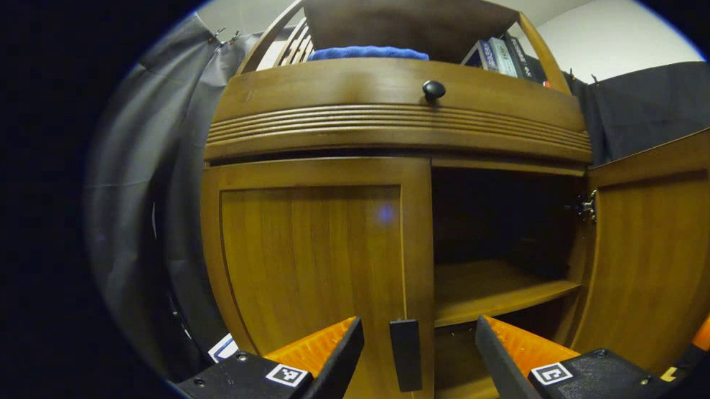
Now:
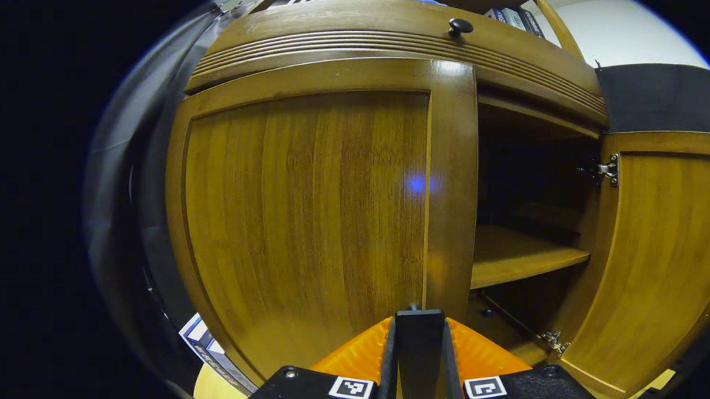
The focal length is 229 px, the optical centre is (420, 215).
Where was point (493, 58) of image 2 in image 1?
[467, 118]
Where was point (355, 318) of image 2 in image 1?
hidden
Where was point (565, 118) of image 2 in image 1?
[543, 163]
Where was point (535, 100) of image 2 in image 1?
[509, 153]
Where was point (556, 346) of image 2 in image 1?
hidden
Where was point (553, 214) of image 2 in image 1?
[544, 249]
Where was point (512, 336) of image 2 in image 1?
hidden
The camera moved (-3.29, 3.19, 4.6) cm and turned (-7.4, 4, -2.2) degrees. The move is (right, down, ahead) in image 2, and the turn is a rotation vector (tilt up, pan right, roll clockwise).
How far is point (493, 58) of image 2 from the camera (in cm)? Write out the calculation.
Match in image 1: (467, 118)
Lens distortion: too large to triangulate
Estimated depth ≈ 17.7 cm
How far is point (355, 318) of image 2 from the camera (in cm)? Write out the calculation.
Match in image 1: hidden, so can't triangulate
Estimated depth ≈ 15.4 cm
